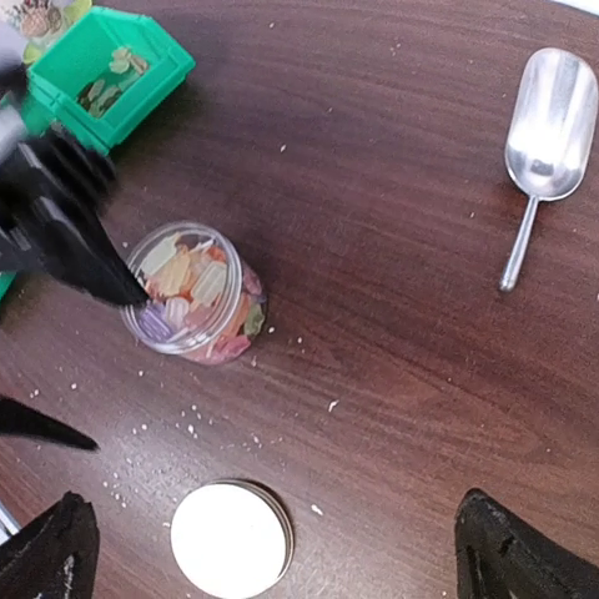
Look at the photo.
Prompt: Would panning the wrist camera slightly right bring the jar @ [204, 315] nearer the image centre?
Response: no

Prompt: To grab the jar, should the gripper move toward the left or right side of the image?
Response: left

